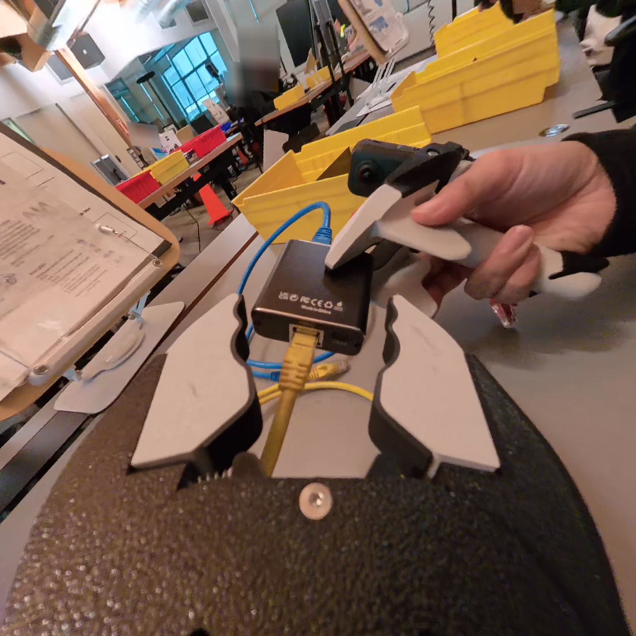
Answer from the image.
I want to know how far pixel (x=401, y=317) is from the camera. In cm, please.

10.6 cm

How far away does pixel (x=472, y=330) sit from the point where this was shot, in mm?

242 mm

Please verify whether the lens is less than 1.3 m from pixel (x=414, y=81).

yes

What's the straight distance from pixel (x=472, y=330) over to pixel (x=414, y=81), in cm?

76.4 cm

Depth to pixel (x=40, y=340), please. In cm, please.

31.1 cm

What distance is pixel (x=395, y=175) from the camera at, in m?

0.149 m

